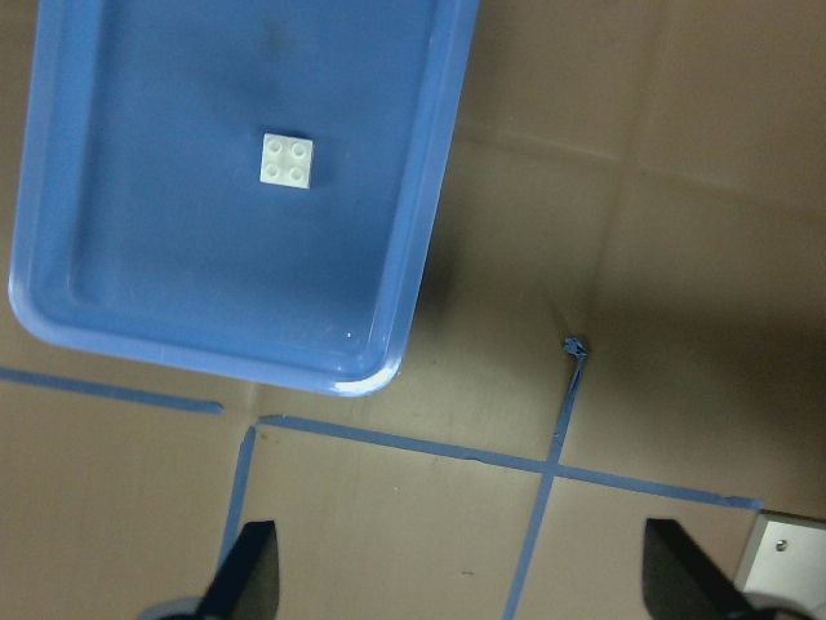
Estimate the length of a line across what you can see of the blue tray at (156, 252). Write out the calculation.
True span ≈ 26.4 cm
Edge pixels: (25, 154), (436, 200)
Span in pixels = √((436 - 25)² + (200 - 154)²) = 414 px
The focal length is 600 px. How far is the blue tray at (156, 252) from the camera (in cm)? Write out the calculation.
Distance = focal length × true span / span in pixels = 600 × 26.4 / 414 = 38.3 cm
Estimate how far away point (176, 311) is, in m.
0.431
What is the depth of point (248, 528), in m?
0.138
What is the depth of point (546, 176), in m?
0.440
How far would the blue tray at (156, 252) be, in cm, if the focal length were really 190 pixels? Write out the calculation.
Distance = focal length × true span / span in pixels = 190 × 26.4 / 414 = 12.1 cm
